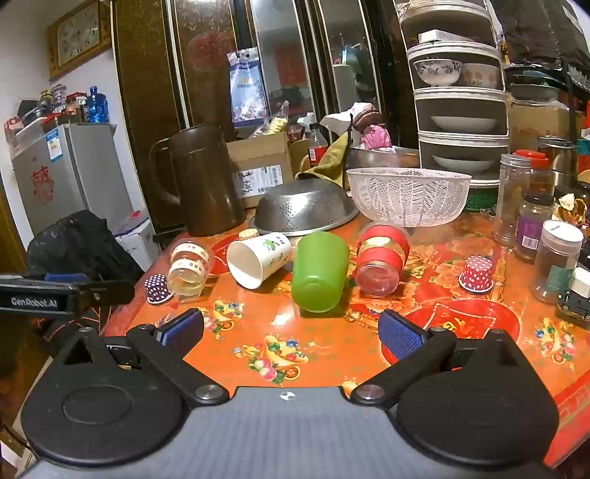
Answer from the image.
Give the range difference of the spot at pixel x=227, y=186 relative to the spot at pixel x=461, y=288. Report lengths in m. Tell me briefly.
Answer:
That's about 0.325 m.
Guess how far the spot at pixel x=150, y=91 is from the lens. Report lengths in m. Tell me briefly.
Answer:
The camera is 0.991 m from the spot at pixel x=150, y=91.
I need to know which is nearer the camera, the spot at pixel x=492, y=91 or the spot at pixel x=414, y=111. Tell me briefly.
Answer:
It's the spot at pixel x=492, y=91.
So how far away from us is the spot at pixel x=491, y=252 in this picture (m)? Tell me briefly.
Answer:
Close to 0.348 m.
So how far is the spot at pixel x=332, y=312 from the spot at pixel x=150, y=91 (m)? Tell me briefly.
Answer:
I get 1.247 m.
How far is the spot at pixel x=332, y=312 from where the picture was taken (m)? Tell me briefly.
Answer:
About 0.313 m from the camera.
